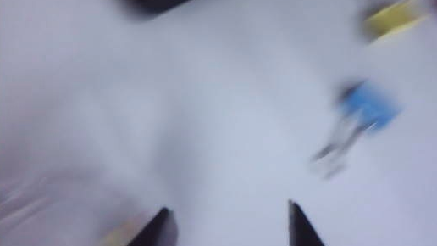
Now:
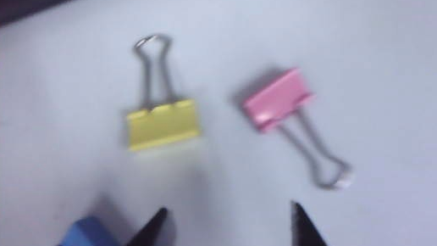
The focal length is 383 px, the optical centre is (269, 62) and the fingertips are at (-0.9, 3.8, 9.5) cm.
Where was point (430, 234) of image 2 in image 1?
out of view
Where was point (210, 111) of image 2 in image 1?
[421, 4]
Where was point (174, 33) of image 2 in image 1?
out of view
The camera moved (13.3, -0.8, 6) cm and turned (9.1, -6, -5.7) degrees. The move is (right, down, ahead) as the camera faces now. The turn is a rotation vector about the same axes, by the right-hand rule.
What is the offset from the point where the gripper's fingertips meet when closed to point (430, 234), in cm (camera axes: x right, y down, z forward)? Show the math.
In image 1: out of view, so can't triangulate
Estimated depth ~ 13.9 cm
Right of the camera = (x - centre x) * depth / focal length = (430 - 269) * 13.9 / 383 = 5.8 cm
Down from the camera = (y - centre y) * depth / focal length = (234 - 62) * 13.9 / 383 = 6.2 cm
Offset = (right, down, depth) - fingertips = (5.8, 6.2, 13.9) - (-0.9, 3.8, 9.5) = (6.7, 2.4, 4.4) cm
Would the fingertips close on that exact spot? no
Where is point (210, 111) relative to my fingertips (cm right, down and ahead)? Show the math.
In image 1: (421, 4)
Lens distortion: small
With the camera's turn undone = (421, 4) rotated by (-9.1, 6, 5.7) degrees = (470, 82)
Shift in x = 470 - 210 = 260 px
Pixels from centre = 470 - 269 = 201 px
Depth = (focal length * move right - pixels from centre * move ahead) / shift = (383 * 13.3 - 201 * 6) / 260 = (5093.9 - 1206) / 260 = 3887.9 / 260 = 15.0 cm
Right of the camera = (x - centre x) * depth / focal length = (210 - 269) * 15.0 / 383 = -2.3 cm
Down from the camera = (y - centre y) * depth / focal length = (111 - 62) * 15.0 / 383 = 1.9 cm
Offset = (right, down, depth) - fingertips = (-2.3, 1.9, 15.0) - (-0.9, 3.8, 9.5) = (-1.4, -1.9, 5.5) cm
Would the fingertips close on that exact spot? no
